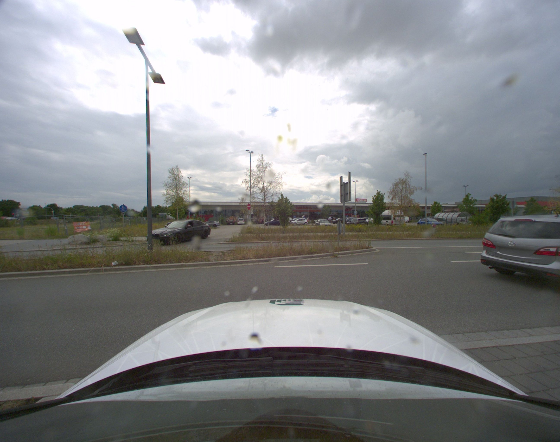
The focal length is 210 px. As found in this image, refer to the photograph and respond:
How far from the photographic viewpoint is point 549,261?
416cm

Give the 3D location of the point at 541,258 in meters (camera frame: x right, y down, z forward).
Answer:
(5.25, 0.79, 4.26)

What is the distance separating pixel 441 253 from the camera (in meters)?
8.41

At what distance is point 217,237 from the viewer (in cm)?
1664

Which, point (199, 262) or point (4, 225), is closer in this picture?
point (199, 262)

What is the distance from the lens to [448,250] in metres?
9.38

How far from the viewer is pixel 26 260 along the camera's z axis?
6.43 meters

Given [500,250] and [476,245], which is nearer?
[500,250]

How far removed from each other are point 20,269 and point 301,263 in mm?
8195

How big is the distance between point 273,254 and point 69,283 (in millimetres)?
5430

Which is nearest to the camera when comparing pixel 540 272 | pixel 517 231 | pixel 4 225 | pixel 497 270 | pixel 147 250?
pixel 540 272

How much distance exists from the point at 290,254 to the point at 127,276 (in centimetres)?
490

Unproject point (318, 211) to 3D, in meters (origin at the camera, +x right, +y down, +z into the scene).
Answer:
(12.07, -2.91, 72.24)

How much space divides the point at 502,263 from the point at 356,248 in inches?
183

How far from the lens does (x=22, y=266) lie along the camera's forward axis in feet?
19.7

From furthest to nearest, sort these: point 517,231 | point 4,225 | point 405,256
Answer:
point 4,225 > point 405,256 > point 517,231

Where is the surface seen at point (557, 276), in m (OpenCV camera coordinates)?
(5.35, 1.10, 4.09)

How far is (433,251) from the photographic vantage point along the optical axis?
8936mm

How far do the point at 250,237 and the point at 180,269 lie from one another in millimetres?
8375

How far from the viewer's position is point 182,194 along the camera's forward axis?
21.4 metres

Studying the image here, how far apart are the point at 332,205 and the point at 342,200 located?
54023 mm

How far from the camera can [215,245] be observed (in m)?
12.1

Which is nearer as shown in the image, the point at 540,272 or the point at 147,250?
the point at 540,272
